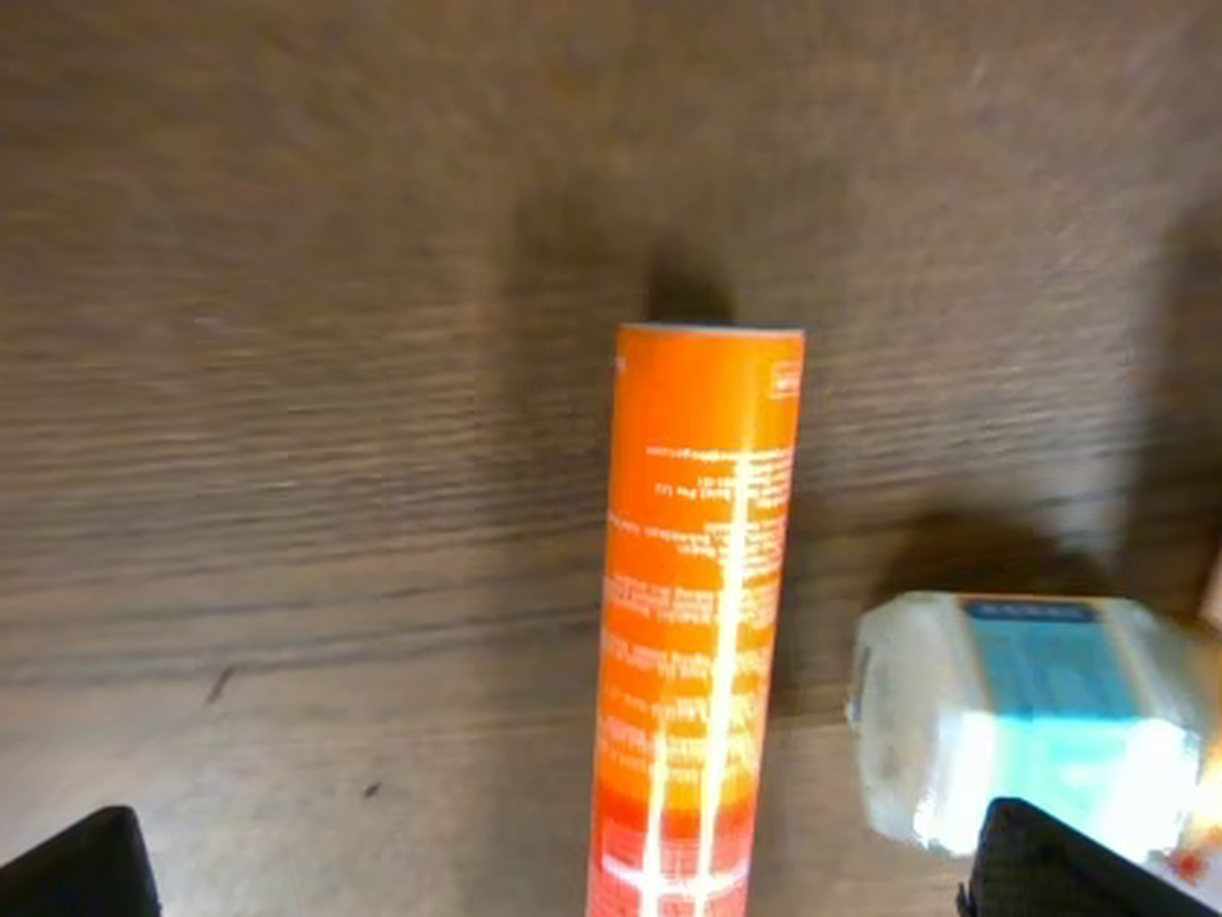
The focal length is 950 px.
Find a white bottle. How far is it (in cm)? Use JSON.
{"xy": [1054, 703], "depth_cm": 13.2}
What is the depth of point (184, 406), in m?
0.16
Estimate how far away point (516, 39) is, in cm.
14.2
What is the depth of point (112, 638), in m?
0.17
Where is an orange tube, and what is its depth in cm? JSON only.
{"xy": [705, 382], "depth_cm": 12.7}
